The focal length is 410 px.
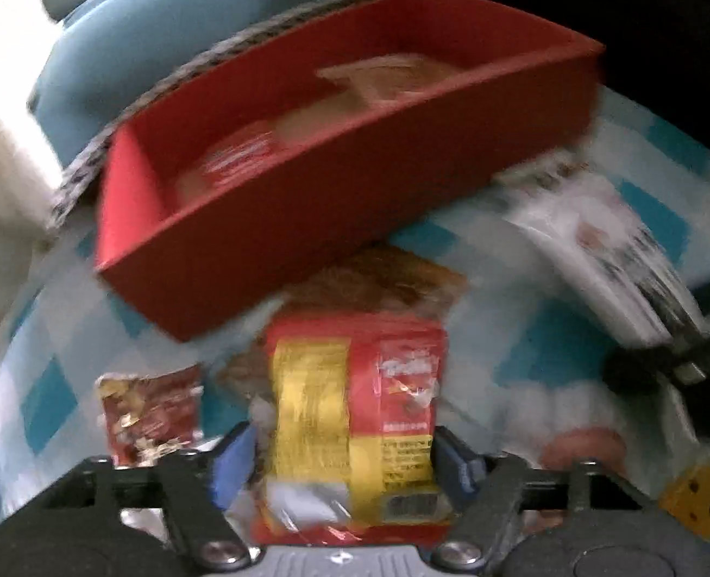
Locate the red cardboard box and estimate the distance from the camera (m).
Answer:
(337,139), 0.145 m

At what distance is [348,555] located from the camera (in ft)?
0.184

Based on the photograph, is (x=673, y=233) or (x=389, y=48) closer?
(x=673, y=233)

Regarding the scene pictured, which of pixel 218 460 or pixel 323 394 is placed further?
pixel 323 394

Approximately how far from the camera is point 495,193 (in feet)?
0.731

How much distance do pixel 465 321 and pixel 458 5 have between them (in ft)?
0.845

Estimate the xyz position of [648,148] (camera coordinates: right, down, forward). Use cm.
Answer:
(20.1, -10.3, 21.1)

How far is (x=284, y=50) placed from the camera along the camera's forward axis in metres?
0.266

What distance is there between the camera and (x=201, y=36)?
9.69 inches

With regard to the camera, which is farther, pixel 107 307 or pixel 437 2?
pixel 437 2

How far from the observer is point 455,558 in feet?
0.179

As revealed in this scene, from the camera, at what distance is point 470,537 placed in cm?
6.0

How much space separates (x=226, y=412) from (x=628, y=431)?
0.616 feet

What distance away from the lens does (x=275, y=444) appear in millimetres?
130

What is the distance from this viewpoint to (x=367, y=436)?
128 mm

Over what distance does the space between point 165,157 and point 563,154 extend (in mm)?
280

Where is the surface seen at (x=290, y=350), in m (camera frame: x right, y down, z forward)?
(-0.024, 0.023, 0.148)

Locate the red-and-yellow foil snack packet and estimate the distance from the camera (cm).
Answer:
(353, 428), 12.9 cm

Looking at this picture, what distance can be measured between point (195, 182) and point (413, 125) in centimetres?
19.7
